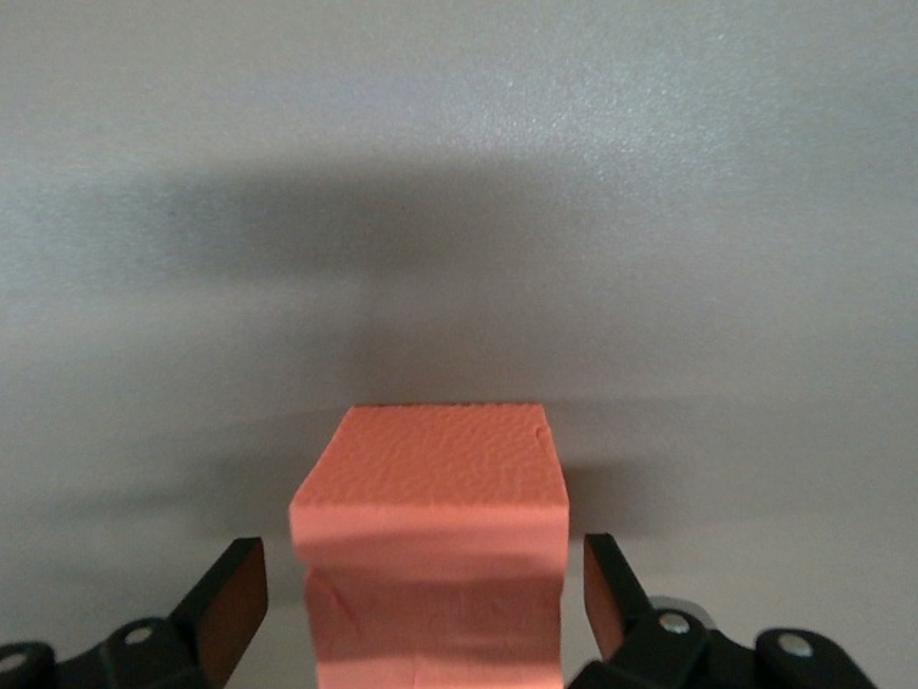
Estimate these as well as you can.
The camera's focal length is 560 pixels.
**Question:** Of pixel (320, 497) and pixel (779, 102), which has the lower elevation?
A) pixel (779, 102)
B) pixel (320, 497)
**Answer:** A)

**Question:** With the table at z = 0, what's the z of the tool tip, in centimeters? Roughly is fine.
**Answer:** 2 cm

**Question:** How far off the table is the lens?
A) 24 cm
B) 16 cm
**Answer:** B)

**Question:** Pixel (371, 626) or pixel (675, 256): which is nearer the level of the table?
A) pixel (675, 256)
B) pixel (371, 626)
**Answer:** A)

